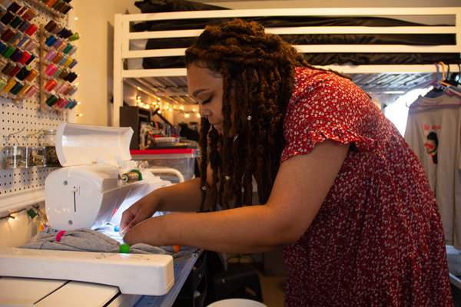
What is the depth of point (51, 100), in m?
1.075
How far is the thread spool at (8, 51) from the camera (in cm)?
86.8
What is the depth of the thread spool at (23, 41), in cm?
92.3
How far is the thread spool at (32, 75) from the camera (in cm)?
96.9
